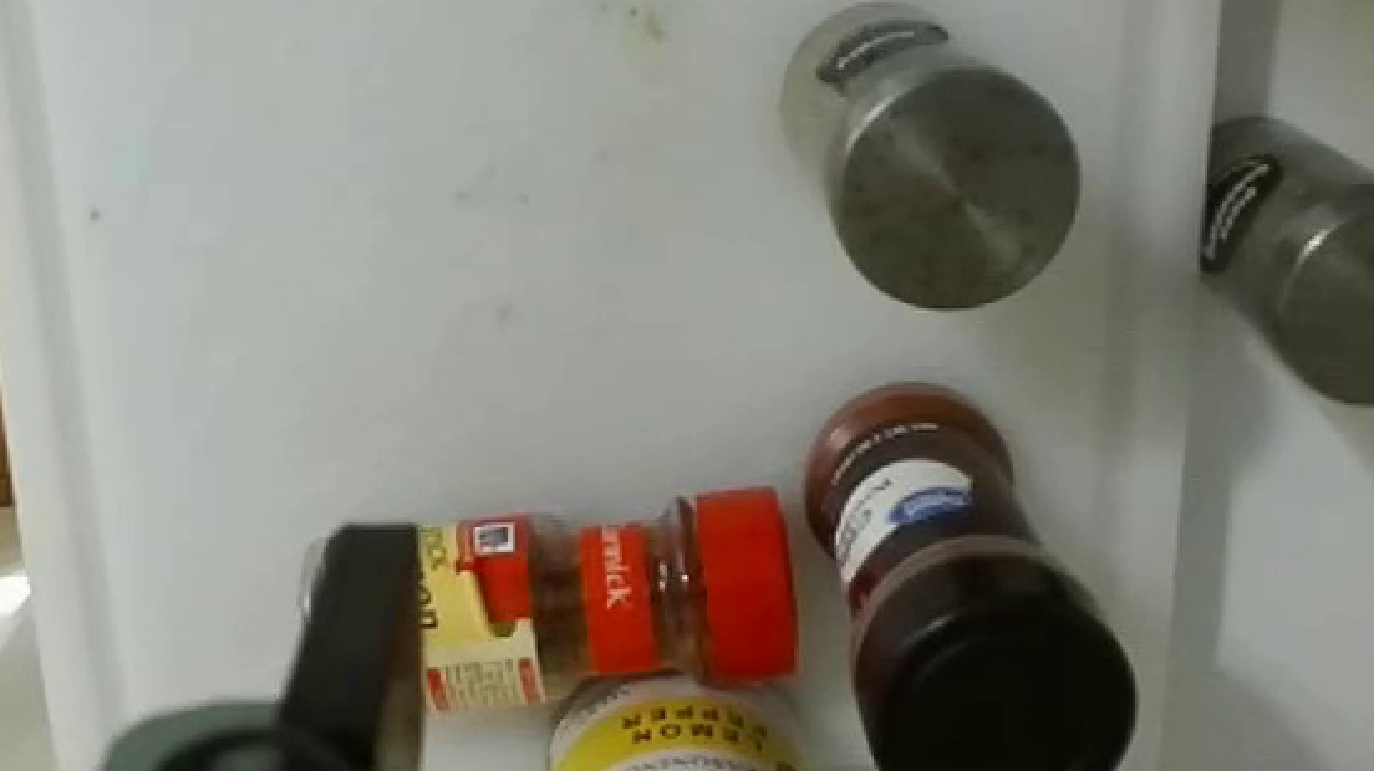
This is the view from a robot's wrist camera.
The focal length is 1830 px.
<question>With col = 1 - int(2 * x / width), which index would the upright black-capped shaker get, column 1 or column 0?</question>
<answer>column 0</answer>
<question>If a spotlight sweeping sideways lit the metal-lidded jar first and then the red-capped mccormick spice bottle at x=563, y=600, which way was it moving, left or right?</question>
<answer>left</answer>
<question>If a printer prints this photo starting from its bottom edge, which of the metal-lidded jar or the red-capped mccormick spice bottle at x=563, y=600 gets printed first?</question>
<answer>the red-capped mccormick spice bottle</answer>
<question>To slide the red-capped mccormick spice bottle at x=563, y=600 until it touches the upright black-capped shaker, which way, right or left, must the red-capped mccormick spice bottle at x=563, y=600 be pushed as seen in the image?</question>
<answer>right</answer>
<question>Measuring sideways from the metal-lidded jar, which edge of the frame, right or left, could a ruler reach only in the longest distance?</question>
<answer>left</answer>
